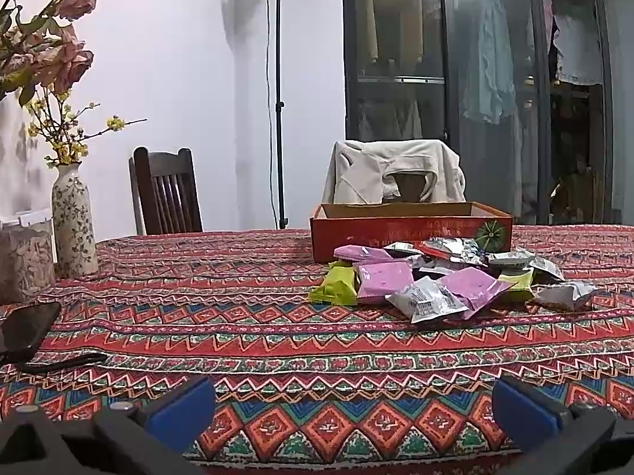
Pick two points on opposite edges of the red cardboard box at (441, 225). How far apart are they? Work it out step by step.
Real size ≈ 32.5 cm
Edge pixels: (311, 234), (512, 221)
Apparent size = √((512 - 311)² + (234 - 221)²) = 201 px
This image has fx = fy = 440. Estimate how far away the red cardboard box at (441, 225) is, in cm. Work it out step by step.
Distance from the camera = focal length · real size / apparent size = 440 · 32.5 / 201 = 71.1 cm
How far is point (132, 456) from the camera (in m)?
0.069
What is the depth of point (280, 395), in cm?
30.1
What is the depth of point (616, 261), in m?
0.658
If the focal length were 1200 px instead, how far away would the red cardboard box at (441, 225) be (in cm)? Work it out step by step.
Distance from the camera = focal length · real size / apparent size = 1200 · 32.5 / 201 = 194.0 cm
